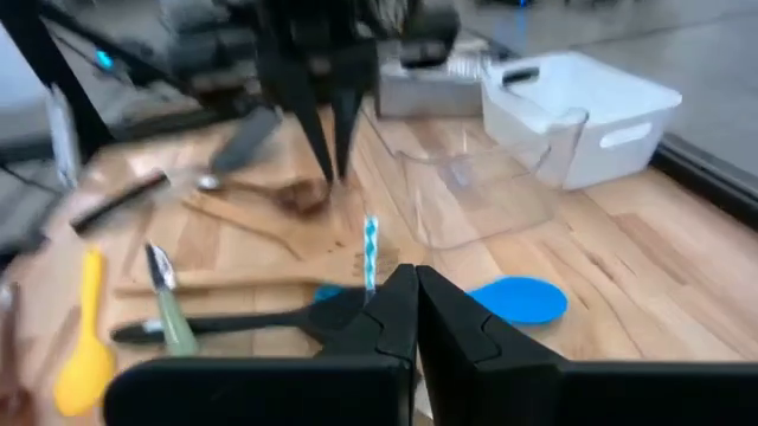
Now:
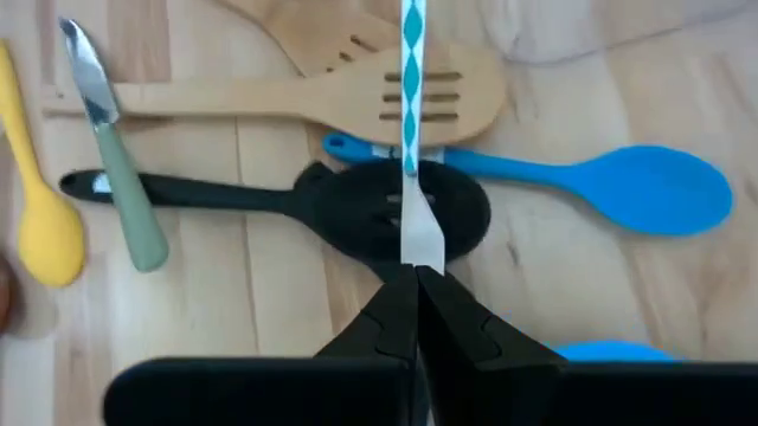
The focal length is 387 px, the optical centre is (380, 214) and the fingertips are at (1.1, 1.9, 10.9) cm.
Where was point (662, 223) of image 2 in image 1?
[531, 314]
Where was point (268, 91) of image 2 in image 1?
[279, 269]
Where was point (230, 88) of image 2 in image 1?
[254, 269]
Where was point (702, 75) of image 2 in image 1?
[537, 249]
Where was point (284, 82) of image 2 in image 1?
[291, 264]
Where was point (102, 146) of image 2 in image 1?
[162, 300]
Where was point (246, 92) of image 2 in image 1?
[266, 269]
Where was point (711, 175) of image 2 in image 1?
[550, 287]
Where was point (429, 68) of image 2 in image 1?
[380, 246]
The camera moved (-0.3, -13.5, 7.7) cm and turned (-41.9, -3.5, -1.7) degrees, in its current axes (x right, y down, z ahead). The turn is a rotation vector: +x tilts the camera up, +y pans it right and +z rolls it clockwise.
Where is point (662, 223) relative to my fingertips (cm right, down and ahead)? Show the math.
In image 1: (531, 314)
Lens distortion: small
Corrected for the turn = (531, 314) rotated by (41.9, 3.5, 1.7) degrees = (576, 18)
Disparity in y = 18 - 223 = -205 px
Pixels from centre = 18 - 214 = -196 px
Depth = (focal length * move down - pixels from centre * move ahead) / disparity = (387 * (-13.5) - (-196) * 7.7) / (-205) = (-5224.5 - (-1509.2)) / (-205) = -3715.3 / (-205) = 18.1 cm
Right of the camera ≈ 13.4 cm
Down from the camera ≈ 0.4 cm
From the fingertips = (right, down, depth) - fingertips = (13.4, 0.4, 18.1) - (1.1, 1.9, 10.9) = (12.3, -1.5, 7.2) cm
Would closing now pinch that exact spot? no
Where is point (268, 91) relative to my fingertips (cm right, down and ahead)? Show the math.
In image 1: (279, 269)
Lens distortion: small
Corrected for the turn = (279, 269) rotated by (41.9, 3.5, 1.7) degrees = (291, -47)
Disparity in y = -47 - 91 = -138 px
Pixels from centre = -47 - 214 = -261 px
Depth = (focal length * move down - pixels from centre * move ahead) / disparity = (387 * (-13.5) - (-261) * 7.7) / (-138) = (-5224.5 - (-2009.7)) / (-138) = -3214.8 / (-138) = 23.3 cm
Right of the camera = (x - centre x) * depth / focal length = (268 - 380) * 23.3 / 387 = -6.7 cm
Down from the camera = (y - centre y) * depth / focal length = (91 - 214) * 23.3 / 387 = -7.4 cm
From the fingertips = (right, down, depth) - fingertips = (-6.7, -7.4, 23.3) - (1.1, 1.9, 10.9) = (-7.8, -9.3, 12.4) cm
Would closing now pinch that exact spot? no
